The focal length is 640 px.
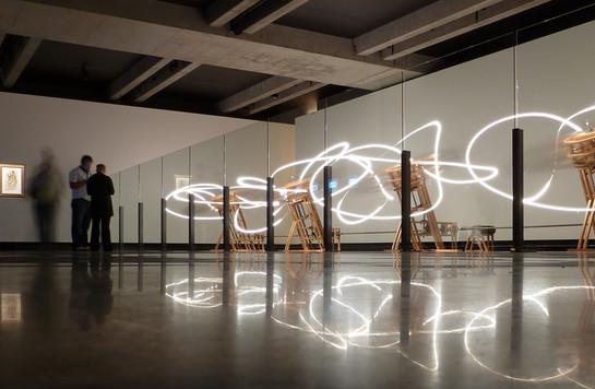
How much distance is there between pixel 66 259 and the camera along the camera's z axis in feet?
12.6

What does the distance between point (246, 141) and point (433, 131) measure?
369 centimetres

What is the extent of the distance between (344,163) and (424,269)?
533cm

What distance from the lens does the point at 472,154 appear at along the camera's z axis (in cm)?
567

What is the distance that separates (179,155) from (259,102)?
5.59 meters

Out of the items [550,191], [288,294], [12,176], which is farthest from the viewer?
[12,176]

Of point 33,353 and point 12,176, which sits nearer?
point 33,353

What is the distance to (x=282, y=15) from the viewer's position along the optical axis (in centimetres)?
916

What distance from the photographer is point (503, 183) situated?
531cm

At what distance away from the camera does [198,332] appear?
1.77 feet

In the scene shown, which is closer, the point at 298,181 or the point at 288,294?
the point at 288,294

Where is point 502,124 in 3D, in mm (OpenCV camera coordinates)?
(1746, -599, 5365)

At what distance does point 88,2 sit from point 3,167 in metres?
6.27

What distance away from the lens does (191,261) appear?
315 centimetres

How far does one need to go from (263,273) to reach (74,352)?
1380mm

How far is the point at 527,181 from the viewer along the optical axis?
5114mm

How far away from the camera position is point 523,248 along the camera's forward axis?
513 cm

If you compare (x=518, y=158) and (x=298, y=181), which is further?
(x=298, y=181)

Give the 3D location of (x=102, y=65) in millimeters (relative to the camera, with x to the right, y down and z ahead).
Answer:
(-3857, -2561, 12907)

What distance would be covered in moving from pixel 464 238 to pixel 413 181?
77cm

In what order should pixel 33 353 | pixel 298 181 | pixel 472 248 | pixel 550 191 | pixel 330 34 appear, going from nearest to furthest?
1. pixel 33 353
2. pixel 550 191
3. pixel 472 248
4. pixel 298 181
5. pixel 330 34

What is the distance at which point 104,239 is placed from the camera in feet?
26.7

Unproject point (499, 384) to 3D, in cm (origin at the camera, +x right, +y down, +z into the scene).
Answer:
(10, 9, 31)
